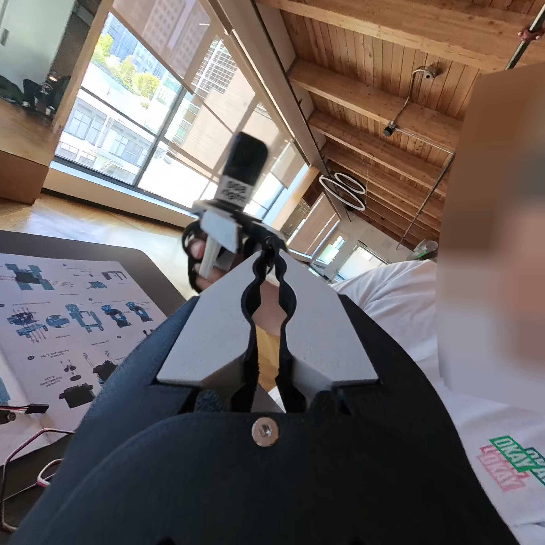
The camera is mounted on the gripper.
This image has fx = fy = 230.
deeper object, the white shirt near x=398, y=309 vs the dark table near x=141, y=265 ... dark table
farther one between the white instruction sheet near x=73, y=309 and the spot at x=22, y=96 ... spot at x=22, y=96
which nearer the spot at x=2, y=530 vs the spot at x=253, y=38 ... spot at x=2, y=530
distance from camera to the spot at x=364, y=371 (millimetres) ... 66
